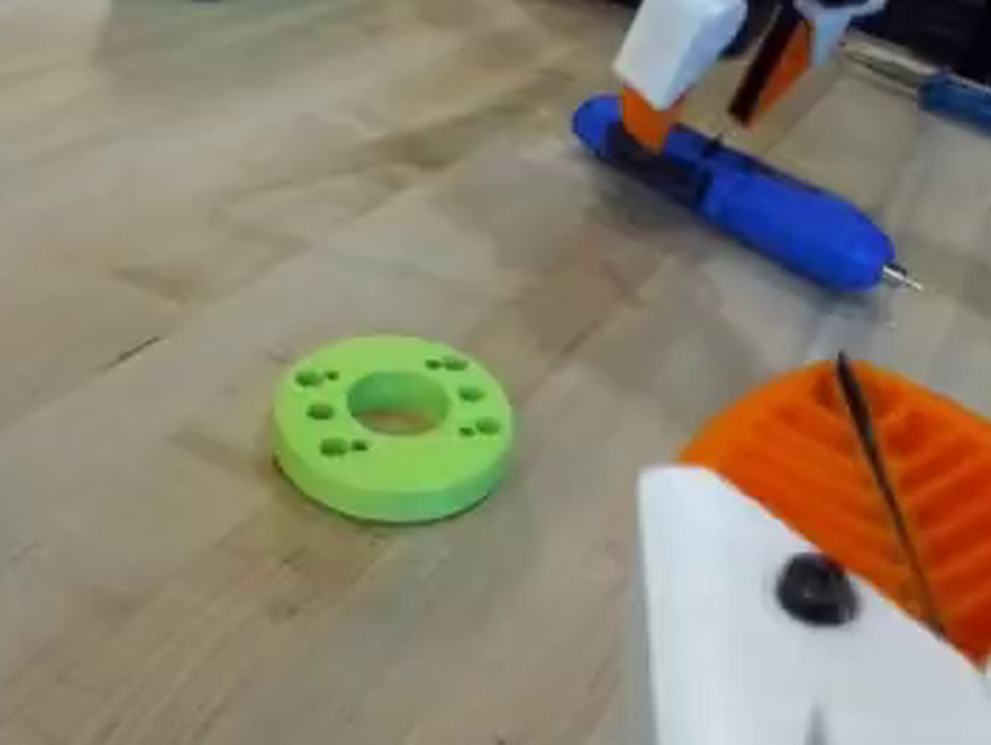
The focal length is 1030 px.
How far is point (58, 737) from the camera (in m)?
0.27
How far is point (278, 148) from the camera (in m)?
0.53
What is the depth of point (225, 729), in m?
0.29
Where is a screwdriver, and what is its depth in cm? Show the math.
Pixel: (791, 222)
Opposite edges: (575, 113), (919, 285)
Apparent span = sqrt((919 - 575)^2 + (285 - 113)^2) = 385 px
Real span ≈ 21.2 cm
Depth = focal length * real span / apparent span = 1030 * 21.2 / 385 = 56.7 cm
